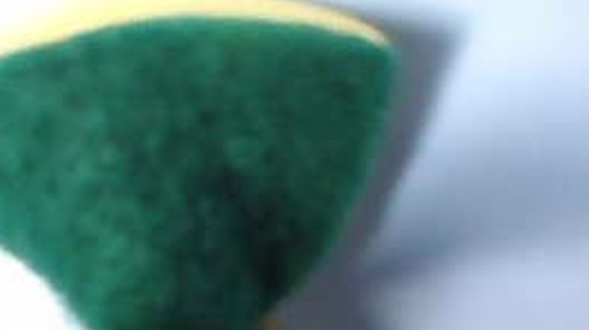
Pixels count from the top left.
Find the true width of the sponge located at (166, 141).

5.2 centimetres.

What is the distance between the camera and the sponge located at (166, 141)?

12.8 centimetres.

